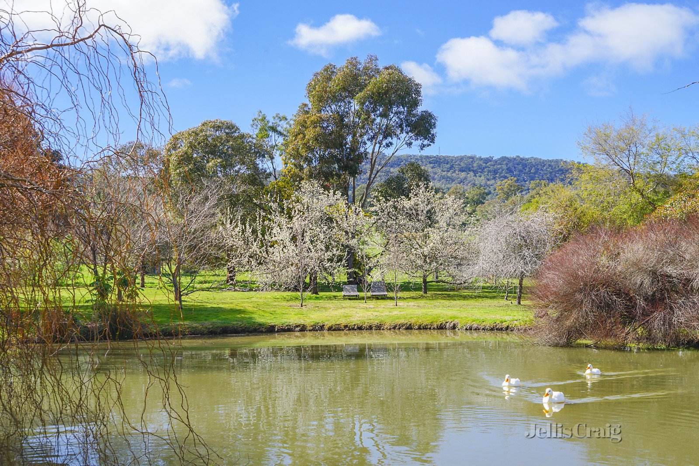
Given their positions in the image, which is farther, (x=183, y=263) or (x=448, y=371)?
(x=183, y=263)

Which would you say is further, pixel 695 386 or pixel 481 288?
pixel 481 288

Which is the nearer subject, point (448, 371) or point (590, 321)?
point (448, 371)

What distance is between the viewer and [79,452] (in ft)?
23.7

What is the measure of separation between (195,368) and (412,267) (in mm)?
19067

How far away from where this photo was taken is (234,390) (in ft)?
38.1

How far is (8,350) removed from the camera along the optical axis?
5.84m

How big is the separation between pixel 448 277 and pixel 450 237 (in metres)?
2.47

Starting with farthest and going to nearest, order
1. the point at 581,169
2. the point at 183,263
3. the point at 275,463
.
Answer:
the point at 581,169 → the point at 183,263 → the point at 275,463

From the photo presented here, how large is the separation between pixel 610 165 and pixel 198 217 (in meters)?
22.4

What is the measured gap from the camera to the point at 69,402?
500 centimetres

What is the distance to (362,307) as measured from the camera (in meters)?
25.1

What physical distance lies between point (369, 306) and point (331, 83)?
14.5 m

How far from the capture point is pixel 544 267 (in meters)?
18.6

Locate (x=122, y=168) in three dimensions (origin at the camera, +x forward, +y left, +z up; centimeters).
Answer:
(516, 202, 57)

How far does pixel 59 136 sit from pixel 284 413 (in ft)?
20.9

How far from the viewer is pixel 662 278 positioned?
16172 mm

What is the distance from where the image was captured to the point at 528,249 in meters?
24.5

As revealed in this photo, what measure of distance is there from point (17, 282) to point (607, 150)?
31668mm

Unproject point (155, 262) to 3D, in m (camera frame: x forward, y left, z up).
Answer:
(5.14, 1.72, -0.26)

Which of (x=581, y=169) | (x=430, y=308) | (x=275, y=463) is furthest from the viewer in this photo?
(x=581, y=169)

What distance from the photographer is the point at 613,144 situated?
3125 cm

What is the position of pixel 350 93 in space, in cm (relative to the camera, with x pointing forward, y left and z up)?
(3375, -6, 813)
